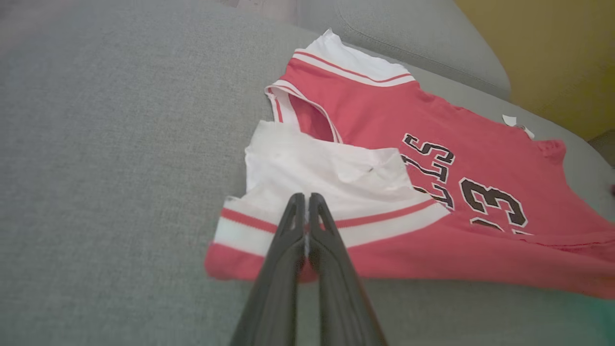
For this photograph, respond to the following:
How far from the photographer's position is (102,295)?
0.13 m

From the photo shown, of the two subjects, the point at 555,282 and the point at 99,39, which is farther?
the point at 99,39

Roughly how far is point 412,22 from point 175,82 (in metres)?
0.58

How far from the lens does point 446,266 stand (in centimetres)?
14.7

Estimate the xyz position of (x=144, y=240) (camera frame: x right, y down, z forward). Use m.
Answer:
(-0.102, 0.036, 0.145)

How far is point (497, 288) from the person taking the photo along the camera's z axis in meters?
0.20

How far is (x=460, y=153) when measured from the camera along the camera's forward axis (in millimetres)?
275

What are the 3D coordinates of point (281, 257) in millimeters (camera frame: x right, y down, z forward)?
(-8, 23, 72)

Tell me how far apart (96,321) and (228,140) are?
0.14 meters

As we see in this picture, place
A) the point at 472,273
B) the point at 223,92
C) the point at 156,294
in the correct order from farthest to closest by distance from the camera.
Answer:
the point at 223,92 → the point at 472,273 → the point at 156,294

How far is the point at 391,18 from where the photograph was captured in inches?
20.63

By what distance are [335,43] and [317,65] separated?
3.12 inches

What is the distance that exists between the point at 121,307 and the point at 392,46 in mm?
606

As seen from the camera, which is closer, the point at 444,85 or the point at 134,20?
the point at 134,20

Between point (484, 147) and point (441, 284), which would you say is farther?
point (484, 147)

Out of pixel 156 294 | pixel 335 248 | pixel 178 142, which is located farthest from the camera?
pixel 178 142

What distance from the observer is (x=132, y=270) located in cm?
13.6

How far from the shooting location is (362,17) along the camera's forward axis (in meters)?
0.51

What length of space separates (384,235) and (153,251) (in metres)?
0.14

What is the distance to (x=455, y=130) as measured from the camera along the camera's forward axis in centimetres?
30.0

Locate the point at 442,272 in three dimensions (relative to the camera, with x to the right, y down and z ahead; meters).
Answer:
(0.087, 0.057, 0.149)

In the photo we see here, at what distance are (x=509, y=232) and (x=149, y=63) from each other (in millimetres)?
383

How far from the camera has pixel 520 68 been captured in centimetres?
65.5
